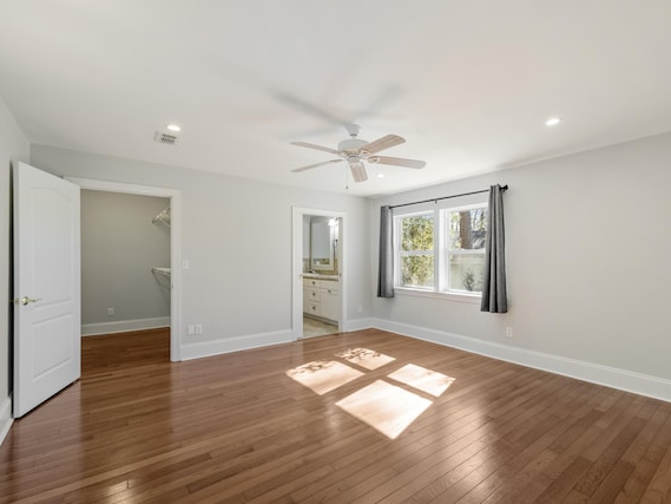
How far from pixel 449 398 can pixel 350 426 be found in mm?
1066

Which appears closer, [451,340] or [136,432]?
[136,432]

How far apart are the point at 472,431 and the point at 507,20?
2660mm

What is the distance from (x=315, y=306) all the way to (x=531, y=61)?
5.60 metres

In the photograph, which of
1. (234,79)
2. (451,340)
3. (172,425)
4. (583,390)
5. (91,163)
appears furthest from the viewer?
(451,340)

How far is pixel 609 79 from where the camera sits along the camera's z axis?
2079 mm

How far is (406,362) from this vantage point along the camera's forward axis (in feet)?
13.4

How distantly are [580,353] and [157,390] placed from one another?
14.7 ft

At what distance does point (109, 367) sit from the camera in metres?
4.06

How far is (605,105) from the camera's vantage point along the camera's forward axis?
95.7 inches

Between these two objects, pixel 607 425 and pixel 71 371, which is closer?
pixel 607 425

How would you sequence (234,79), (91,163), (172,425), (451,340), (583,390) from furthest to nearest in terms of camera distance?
(451,340) → (91,163) → (583,390) → (172,425) → (234,79)

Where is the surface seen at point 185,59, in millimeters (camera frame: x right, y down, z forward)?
(-896, -1158, 2020)

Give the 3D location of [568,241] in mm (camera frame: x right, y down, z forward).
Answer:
(2660, -120, 3572)

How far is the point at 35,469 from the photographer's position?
2122 mm

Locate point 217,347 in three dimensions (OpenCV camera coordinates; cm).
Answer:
(-159, 130, 455)

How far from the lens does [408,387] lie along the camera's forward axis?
3292 millimetres

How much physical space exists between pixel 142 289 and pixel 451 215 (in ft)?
18.4

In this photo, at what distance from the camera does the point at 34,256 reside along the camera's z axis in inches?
119

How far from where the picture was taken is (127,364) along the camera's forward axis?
13.7 ft

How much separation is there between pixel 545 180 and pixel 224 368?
4.44 m

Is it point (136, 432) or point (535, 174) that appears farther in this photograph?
point (535, 174)

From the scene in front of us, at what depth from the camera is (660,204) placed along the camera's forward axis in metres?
2.94
